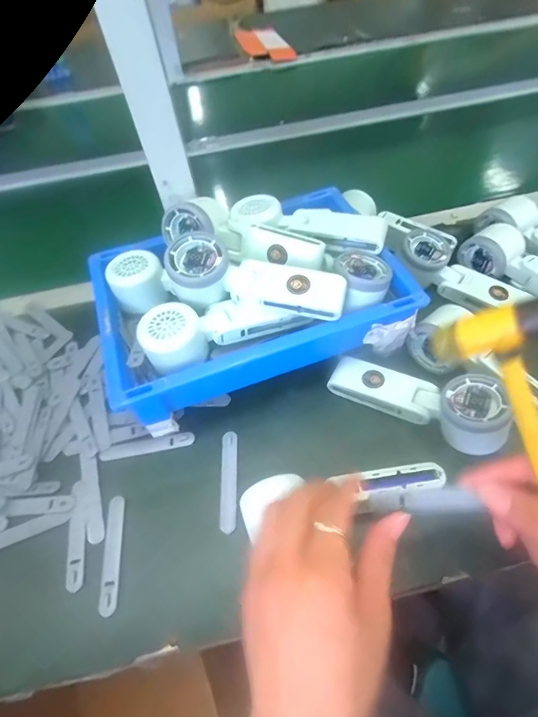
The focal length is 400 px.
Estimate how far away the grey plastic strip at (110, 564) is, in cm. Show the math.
Edge pixels: (118, 495), (106, 617)
Real span ≈ 10.7 cm
Apparent span = sqrt((118 - 106)^2 + (617 - 495)^2) = 123 px
Depth = focal length * real span / apparent span = 400 * 10.7 / 123 = 34.8 cm
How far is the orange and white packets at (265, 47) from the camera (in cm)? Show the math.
Edge pixels: (235, 29), (297, 57)
Real span ≈ 17.5 cm
Apparent span = sqrt((297 - 235)^2 + (57 - 29)^2) = 68 px
Depth = focal length * real span / apparent span = 400 * 17.5 / 68 = 102.9 cm
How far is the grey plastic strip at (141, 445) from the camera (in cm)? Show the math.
Edge pixels: (99, 455), (194, 437)
Real span ≈ 9.8 cm
Apparent span = sqrt((194 - 99)^2 + (455 - 437)^2) = 97 px
Depth = focal length * real span / apparent span = 400 * 9.8 / 97 = 40.4 cm
